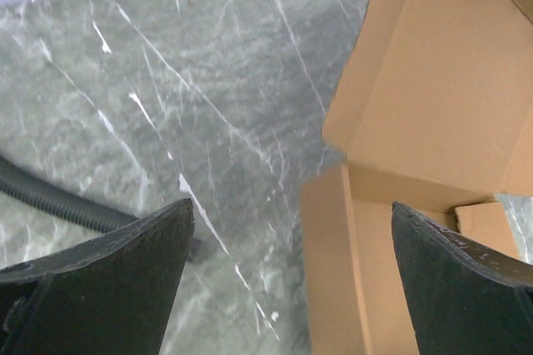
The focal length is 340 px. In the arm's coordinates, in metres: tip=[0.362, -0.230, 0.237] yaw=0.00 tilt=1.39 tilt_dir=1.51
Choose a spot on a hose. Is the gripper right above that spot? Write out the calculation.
Hose: at (12, 181)
Spot straight below the gripper: (230, 285)
Offset right in the image ≈ -0.201 m
Offset up in the image ≈ 0.072 m
Image right, in the arm's axes = (cos(yaw), sin(yaw)) = (cos(0.00), sin(0.00)) = (1.000, 0.000)
Image up, in the arm's axes = (-sin(yaw), cos(yaw)) = (0.000, 1.000)
Move = offset right × image right + offset up × image up = -0.201 × (1.000, 0.000) + 0.072 × (0.000, 1.000) = (-0.201, 0.072) m
Goal = tip + move = (0.362, -0.230) + (-0.201, 0.072) = (0.161, -0.158) m
Length of the move = √((-0.201)² + 0.072²) = 0.214 m
Lined up (within 0.02 m)? 0.214 ≥ 0.02, so no
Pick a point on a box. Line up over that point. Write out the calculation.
Box: at (472, 65)
Spot straight below the gripper: (230, 285)
Offset right in the image ≈ 0.178 m
Offset up in the image ≈ 0.176 m
Image right, in the arm's axes = (cos(yaw), sin(yaw)) = (cos(0.00), sin(0.00)) = (1.000, 0.000)
Image up, in the arm's axes = (-sin(yaw), cos(yaw)) = (0.000, 1.000)
Move = offset right × image right + offset up × image up = 0.178 × (1.000, 0.000) + 0.176 × (0.000, 1.000) = (0.178, 0.176) m
Goal = tip + move = (0.362, -0.230) + (0.178, 0.176) = (0.540, -0.054) m
Length of the move = √(0.178² + 0.176²) = 0.250 m
Lined up to begin with (within 0.02 m)? 0.250 ≥ 0.02, so no
